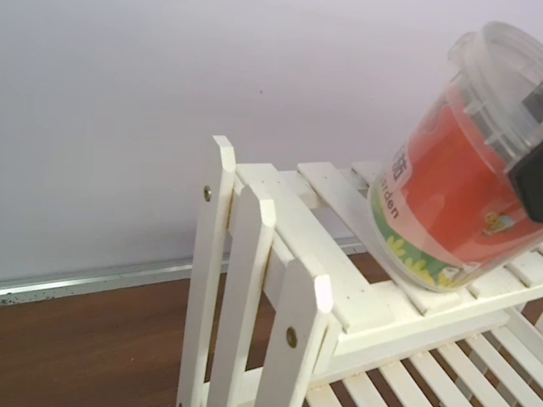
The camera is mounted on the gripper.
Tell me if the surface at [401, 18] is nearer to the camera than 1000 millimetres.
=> yes
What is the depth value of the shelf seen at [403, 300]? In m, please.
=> 0.166 metres
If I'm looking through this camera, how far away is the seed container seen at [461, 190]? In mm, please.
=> 133 millimetres
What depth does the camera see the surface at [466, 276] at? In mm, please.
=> 158 millimetres
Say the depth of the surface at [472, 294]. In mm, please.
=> 176 millimetres
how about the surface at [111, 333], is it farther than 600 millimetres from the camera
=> no
